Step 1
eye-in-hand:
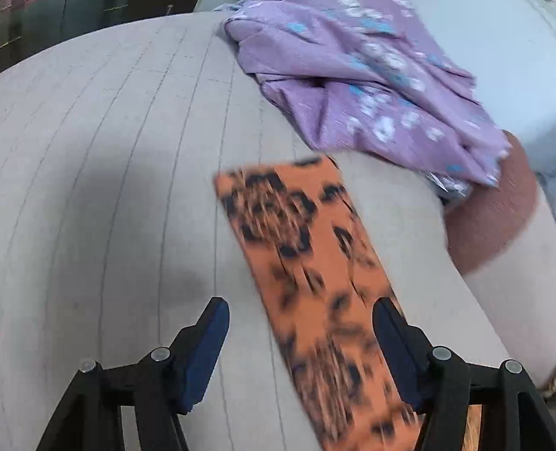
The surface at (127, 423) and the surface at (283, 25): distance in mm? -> 397 mm
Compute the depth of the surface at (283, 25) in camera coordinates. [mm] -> 258 mm
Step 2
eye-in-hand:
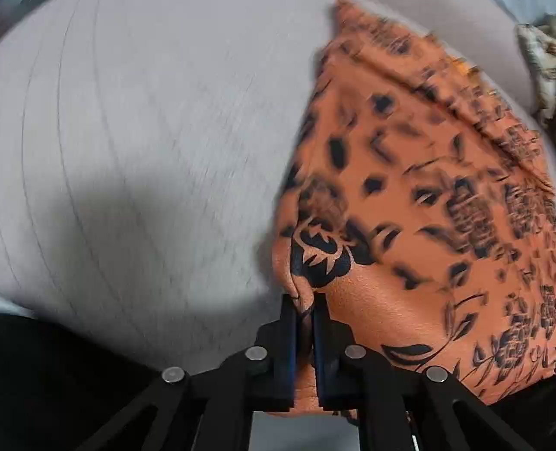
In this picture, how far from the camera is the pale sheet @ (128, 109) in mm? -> 146 mm
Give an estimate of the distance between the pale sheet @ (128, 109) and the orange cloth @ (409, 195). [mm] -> 205 mm
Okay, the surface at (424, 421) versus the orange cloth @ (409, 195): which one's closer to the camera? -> The surface at (424, 421)
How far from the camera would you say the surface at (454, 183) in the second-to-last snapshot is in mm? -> 387 mm
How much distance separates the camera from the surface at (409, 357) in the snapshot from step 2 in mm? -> 117 mm
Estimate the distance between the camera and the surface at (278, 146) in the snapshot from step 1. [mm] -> 255 mm
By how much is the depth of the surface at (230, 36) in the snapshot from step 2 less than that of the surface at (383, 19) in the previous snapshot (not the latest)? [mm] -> 94 mm
